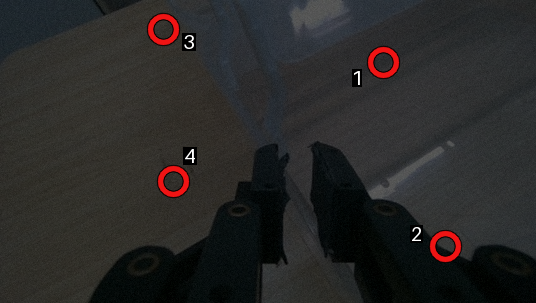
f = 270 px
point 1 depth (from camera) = 27 cm.
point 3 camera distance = 34 cm.
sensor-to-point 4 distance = 23 cm.
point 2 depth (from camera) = 18 cm.
